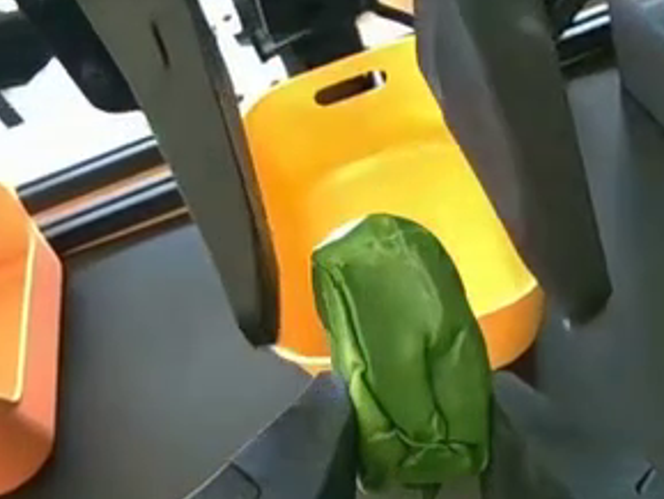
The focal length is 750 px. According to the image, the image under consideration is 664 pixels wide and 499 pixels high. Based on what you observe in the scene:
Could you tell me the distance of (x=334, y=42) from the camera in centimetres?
46.3

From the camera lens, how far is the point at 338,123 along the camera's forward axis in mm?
472

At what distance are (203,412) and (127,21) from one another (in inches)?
13.58

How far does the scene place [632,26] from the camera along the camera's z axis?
1.346 ft

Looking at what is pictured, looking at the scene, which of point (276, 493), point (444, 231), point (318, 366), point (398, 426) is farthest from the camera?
point (444, 231)

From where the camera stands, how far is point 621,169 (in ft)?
1.42

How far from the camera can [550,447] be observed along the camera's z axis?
79 mm

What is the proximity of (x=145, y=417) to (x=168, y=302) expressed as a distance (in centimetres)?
8.0

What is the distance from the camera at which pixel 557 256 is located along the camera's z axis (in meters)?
0.11

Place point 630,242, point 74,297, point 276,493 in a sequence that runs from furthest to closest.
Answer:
1. point 74,297
2. point 630,242
3. point 276,493

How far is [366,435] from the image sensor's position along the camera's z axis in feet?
0.30

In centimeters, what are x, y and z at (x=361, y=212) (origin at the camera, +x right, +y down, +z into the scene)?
(1.9, -2.3, 47.0)

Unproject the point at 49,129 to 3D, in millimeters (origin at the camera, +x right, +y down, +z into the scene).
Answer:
(-232, -98, 623)

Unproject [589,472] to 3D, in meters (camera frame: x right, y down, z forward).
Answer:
(0.026, 0.022, 0.072)

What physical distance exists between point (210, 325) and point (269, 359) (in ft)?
0.17

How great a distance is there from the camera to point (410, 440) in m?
0.09

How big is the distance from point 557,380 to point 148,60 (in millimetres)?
312

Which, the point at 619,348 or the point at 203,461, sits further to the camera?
the point at 203,461

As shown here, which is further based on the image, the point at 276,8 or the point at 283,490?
the point at 276,8

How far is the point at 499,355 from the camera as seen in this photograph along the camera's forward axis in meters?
0.36

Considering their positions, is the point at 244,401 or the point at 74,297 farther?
the point at 74,297

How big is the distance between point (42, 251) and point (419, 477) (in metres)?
0.45
